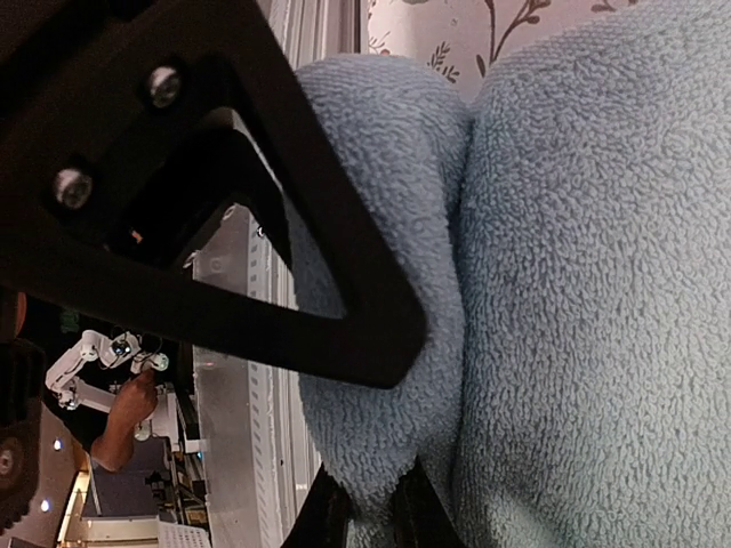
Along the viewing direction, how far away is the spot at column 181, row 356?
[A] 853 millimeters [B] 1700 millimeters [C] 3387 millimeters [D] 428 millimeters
A
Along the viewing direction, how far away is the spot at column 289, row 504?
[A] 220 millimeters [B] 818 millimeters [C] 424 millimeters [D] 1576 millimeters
A
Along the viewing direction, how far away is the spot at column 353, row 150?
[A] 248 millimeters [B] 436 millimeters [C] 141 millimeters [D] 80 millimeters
D
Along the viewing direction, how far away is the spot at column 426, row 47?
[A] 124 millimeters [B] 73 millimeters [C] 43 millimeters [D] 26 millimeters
A
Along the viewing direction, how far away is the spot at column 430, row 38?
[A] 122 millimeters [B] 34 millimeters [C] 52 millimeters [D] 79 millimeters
A
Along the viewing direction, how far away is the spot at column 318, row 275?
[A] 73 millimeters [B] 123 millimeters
A
